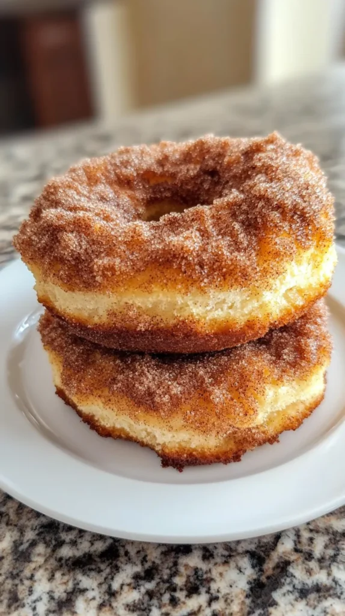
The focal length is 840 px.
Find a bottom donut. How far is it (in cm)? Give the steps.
Location: (196, 391)
Opposite edges: (58, 393), (324, 386)
Span in the image = sqrt((324 - 58)^2 + (393 - 386)^2) = 266 px
Real span: about 7.5 cm
Depth = focal length * real span / span in the image = 840 * 7.5 / 266 = 23.7 cm
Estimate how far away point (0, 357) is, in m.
0.271
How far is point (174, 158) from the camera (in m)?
0.275
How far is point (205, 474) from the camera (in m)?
0.229
